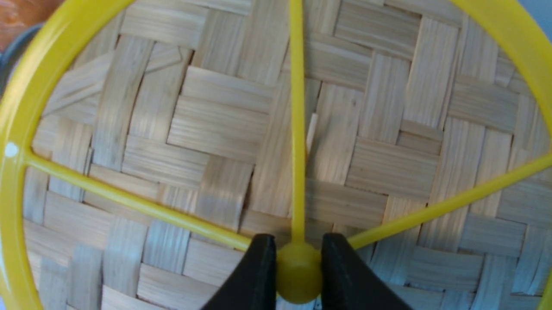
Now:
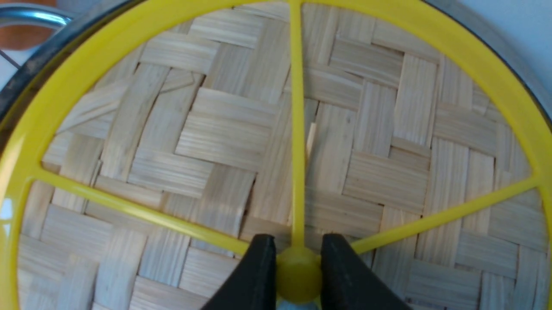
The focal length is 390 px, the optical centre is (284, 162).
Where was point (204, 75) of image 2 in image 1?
[193, 50]
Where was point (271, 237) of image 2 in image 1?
on the gripper
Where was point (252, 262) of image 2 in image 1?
on the gripper
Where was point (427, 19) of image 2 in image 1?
out of view
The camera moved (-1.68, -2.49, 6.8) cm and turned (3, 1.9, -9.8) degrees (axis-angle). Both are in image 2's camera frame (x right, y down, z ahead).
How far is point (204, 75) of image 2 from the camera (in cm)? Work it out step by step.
In image 1: (193, 50)
Lens distortion: small
Without the rotation = (193, 50) rotated by (-3, -1.9, 9.8) degrees = (199, 56)
Disparity in y = 56 − 75 = -19 px
Pixels from centre = 56 − 162 = -106 px
Depth = (focal length × move down − pixels from centre × move ahead) / disparity = (390 × (-2.49) − (-106) × 6.8) / (-19) = (-971.1 − (-720.8)) / (-19) = -250.3 / (-19) = 13.2 cm
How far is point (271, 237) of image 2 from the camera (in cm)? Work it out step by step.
In image 1: it moves with the camera, so can't triangulate
Estimated depth ≈ 11.1 cm
